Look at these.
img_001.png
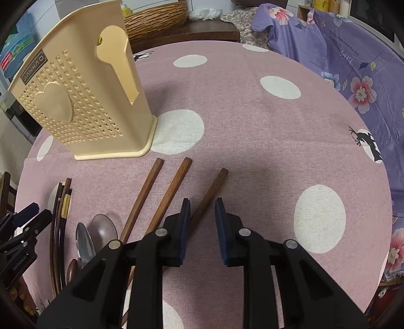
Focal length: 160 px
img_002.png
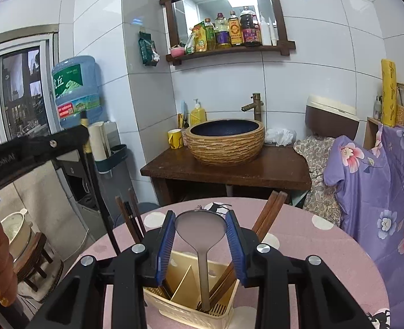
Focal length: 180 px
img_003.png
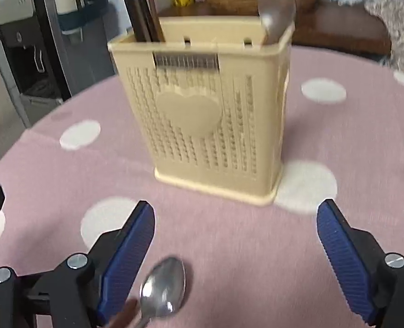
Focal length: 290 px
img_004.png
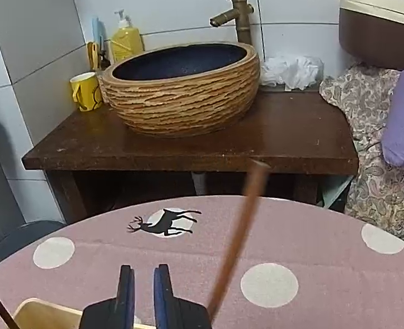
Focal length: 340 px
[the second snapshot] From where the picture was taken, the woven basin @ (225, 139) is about 67.5 cm away.
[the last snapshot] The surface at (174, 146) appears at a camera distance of 72.7 cm.
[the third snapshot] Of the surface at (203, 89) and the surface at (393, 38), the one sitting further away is the surface at (393, 38).
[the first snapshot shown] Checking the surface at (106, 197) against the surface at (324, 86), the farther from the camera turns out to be the surface at (324, 86).
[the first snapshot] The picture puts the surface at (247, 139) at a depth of 16.0 cm.
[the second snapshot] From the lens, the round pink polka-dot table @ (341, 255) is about 27.3 cm away.
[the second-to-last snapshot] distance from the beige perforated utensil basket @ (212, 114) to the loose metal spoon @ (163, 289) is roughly 14.0 cm
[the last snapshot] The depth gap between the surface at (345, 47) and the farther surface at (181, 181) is 27.0 cm.
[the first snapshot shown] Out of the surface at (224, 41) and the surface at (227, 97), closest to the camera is the surface at (227, 97).
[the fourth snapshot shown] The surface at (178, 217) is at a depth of 52.8 cm.
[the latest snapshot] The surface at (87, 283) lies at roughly 42.2 cm from the camera.
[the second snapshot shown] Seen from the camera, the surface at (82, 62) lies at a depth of 60.3 cm.
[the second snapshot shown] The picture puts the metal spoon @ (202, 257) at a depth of 10.6 cm.
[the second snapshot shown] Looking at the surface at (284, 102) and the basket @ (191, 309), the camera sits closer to the basket @ (191, 309).
